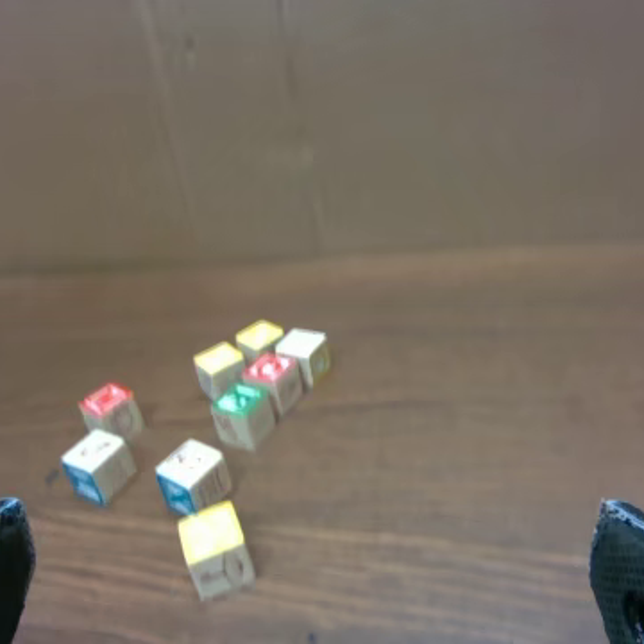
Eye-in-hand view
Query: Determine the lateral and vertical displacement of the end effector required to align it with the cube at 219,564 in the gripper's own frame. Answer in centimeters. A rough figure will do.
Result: 4 cm left; 16 cm down.
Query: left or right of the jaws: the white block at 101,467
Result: Left.
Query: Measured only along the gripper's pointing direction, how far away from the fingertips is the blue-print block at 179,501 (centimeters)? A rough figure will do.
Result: Approximately 19 cm.
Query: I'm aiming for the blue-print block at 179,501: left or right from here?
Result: Left.
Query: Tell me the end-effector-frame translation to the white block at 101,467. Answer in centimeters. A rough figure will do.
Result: 13 cm left; 16 cm down; 21 cm forward.
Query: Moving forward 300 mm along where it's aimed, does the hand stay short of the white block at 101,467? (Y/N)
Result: N.
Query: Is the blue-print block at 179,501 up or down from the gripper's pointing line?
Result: Down.
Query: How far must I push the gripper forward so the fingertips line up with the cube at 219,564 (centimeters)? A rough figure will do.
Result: Approximately 14 cm.
